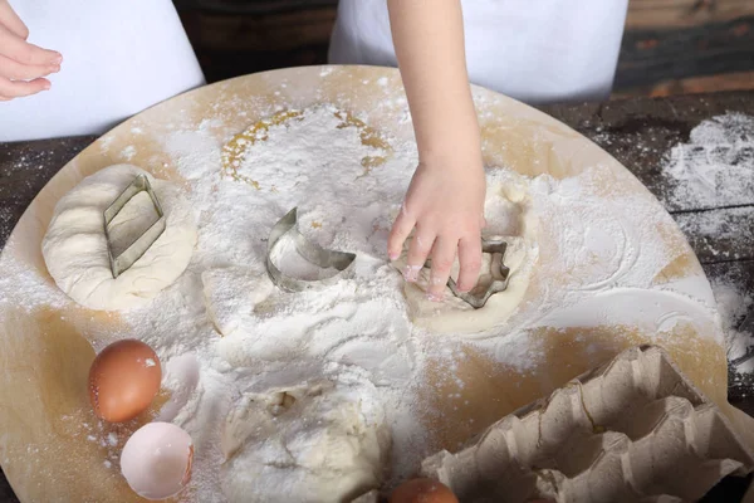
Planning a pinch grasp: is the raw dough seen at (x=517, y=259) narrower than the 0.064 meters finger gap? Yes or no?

no

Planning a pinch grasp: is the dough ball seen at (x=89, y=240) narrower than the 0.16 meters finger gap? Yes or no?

yes

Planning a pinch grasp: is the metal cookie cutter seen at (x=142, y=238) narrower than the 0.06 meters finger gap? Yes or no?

yes

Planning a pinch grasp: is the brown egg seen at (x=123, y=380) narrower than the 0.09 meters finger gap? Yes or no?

yes

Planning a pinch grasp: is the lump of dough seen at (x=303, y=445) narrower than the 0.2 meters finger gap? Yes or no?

yes

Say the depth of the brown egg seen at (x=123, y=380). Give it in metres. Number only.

0.672

